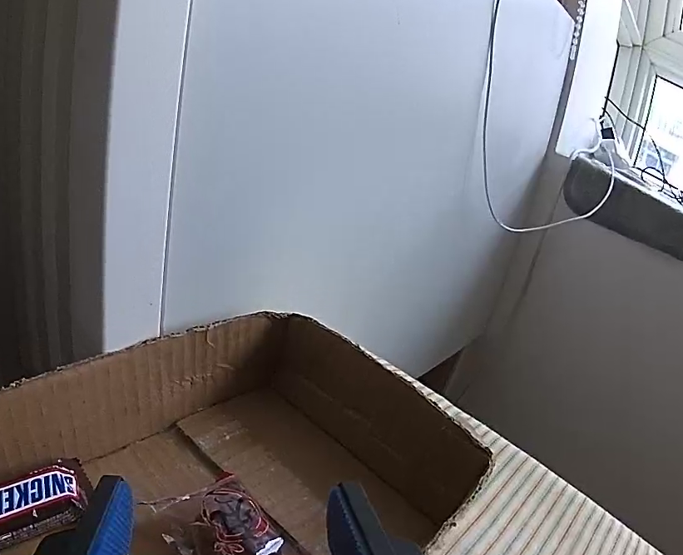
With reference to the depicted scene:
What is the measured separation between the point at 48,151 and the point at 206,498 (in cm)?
19.4

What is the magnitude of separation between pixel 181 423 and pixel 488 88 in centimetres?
39.9

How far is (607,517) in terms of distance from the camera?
30.1cm

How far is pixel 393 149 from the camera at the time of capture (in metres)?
0.380

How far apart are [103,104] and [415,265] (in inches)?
14.06

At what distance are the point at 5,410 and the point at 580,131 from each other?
86.8 cm

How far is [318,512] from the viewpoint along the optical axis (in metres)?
0.248

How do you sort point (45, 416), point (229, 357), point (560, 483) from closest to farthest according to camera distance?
point (45, 416) < point (229, 357) < point (560, 483)

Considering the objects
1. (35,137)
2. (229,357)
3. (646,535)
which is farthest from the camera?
(646,535)

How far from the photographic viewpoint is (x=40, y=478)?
0.622 ft

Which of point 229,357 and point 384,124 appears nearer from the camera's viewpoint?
point 229,357

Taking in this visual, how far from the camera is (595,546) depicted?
0.902ft

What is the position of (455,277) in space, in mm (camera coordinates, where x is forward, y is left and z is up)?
(595, -135, 3)

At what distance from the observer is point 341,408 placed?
0.300 metres

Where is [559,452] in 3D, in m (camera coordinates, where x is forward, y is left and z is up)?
(0.728, -0.357, -0.254)

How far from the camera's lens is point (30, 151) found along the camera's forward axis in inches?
9.80

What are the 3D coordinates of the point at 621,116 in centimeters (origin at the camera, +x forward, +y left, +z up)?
(114.3, -74.2, 43.5)

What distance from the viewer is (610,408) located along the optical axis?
67.1cm

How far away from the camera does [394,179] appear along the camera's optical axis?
39.9 cm

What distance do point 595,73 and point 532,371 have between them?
50.5 cm

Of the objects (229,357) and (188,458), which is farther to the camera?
(229,357)

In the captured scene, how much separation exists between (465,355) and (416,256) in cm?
39.6

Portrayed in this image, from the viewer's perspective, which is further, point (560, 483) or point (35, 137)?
point (560, 483)
